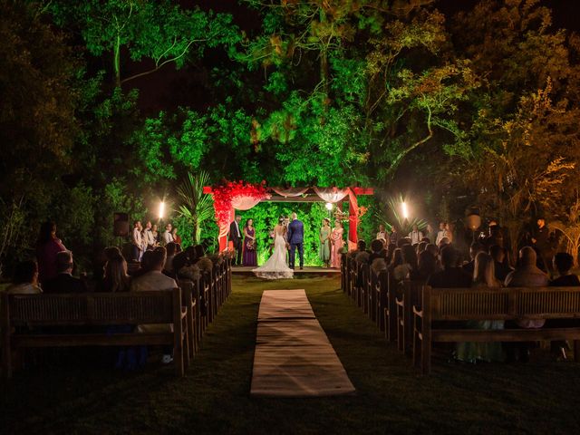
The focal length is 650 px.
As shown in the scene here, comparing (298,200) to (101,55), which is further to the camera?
(101,55)

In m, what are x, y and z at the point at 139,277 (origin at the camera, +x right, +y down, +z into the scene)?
(-1.77, 0.71, 7.67)

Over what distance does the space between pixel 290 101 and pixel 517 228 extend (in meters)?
9.64

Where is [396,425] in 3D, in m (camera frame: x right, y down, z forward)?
(0.89, 1.74, 5.46)

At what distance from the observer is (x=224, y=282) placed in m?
13.9

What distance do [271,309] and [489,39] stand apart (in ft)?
56.9

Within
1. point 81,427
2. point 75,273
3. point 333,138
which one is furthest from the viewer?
point 333,138

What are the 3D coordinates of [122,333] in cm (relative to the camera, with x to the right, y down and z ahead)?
(-184, 127, 718)

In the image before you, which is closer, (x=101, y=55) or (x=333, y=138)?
(x=333, y=138)

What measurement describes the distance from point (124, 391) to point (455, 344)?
4.01 meters

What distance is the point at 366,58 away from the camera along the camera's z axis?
23094mm

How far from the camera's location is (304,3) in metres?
24.2

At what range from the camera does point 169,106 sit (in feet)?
101

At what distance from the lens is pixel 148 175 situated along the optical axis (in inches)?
1001

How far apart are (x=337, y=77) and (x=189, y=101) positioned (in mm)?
8562

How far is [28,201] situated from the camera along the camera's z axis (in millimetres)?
19922

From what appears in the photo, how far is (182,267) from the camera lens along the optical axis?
9.87m

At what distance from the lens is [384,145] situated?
82.3 ft

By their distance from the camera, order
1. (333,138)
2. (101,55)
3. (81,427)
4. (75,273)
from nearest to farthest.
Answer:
1. (81,427)
2. (75,273)
3. (333,138)
4. (101,55)

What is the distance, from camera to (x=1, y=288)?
1612cm

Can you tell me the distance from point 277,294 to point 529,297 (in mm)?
7818

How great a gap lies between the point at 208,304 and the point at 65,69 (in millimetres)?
10287

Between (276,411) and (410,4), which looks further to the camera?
(410,4)
